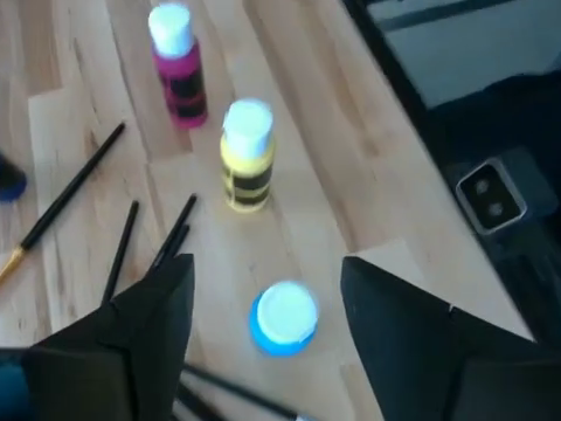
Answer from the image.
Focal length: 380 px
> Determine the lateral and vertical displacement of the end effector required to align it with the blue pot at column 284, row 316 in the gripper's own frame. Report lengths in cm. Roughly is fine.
To center the blue pot at column 284, row 316 on the tool axis, the gripper moves 1 centimetre right and 4 centimetres down.
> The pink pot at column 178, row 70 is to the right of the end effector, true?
nope
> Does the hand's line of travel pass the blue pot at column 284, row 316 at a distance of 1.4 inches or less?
nope
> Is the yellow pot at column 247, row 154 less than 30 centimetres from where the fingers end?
yep
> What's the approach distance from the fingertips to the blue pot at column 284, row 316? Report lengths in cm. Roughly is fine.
Depth-wise, along the approach, the blue pot at column 284, row 316 lies in front of the fingers by 5 centimetres.
